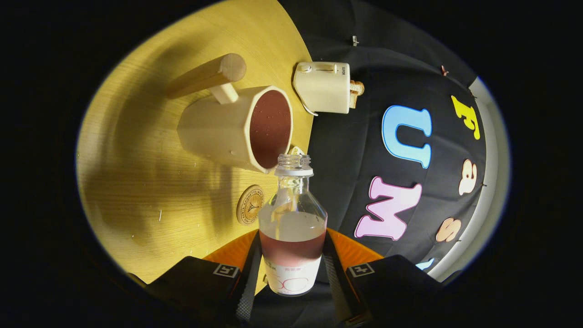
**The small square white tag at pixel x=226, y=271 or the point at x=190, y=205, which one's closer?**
the small square white tag at pixel x=226, y=271

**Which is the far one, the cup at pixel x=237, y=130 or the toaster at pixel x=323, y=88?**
the toaster

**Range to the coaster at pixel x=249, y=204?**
240 mm

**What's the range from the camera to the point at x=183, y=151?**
120 mm

